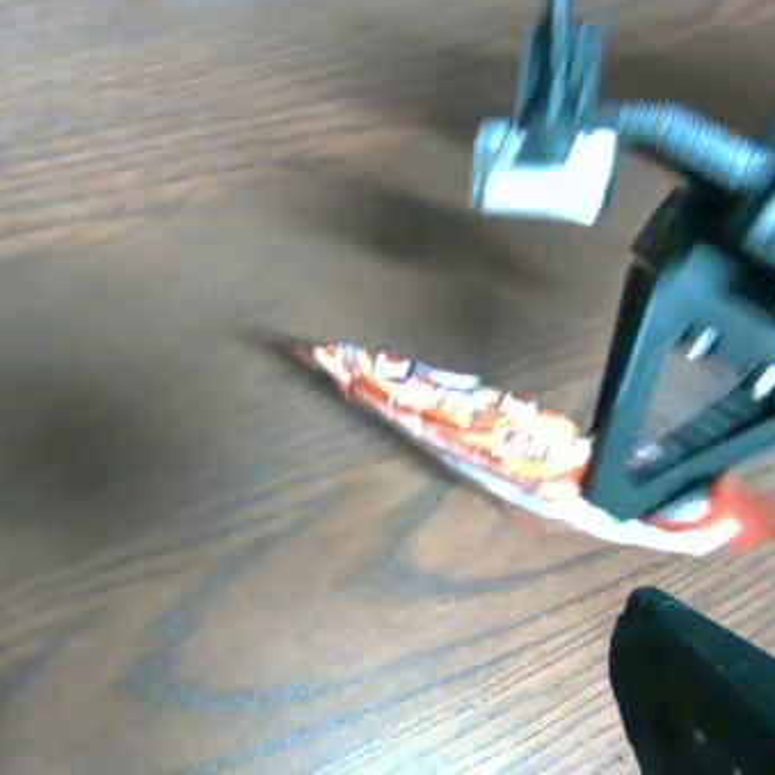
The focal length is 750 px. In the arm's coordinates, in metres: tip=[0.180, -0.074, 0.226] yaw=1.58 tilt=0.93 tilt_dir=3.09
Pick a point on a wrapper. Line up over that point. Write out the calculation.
Wrapper: at (410, 387)
Going straight down, the gripper lands at: (242, 704)
Offset right in the image ≈ 0.071 m
Offset up in the image ≈ 0.133 m
Image right, in the arm's axes = (cos(yaw), sin(yaw)) = (cos(1.58), sin(1.58)) = (-0.009, 1.000)
Image up, in the arm's axes = (-sin(yaw), cos(yaw)) = (-1.000, -0.009)
Move = offset right × image right + offset up × image up = 0.071 × (-0.009, 1.000) + 0.133 × (-1.000, -0.009) = (-0.134, 0.070) m
Goal = tip + move = (0.180, -0.074) + (-0.134, 0.070) = (0.046, -0.004) m
Length of the move = √((-0.134)² + 0.070²) = 0.151 m
Lined up before the move (within 0.02 m)? 0.151 ≥ 0.02, so no
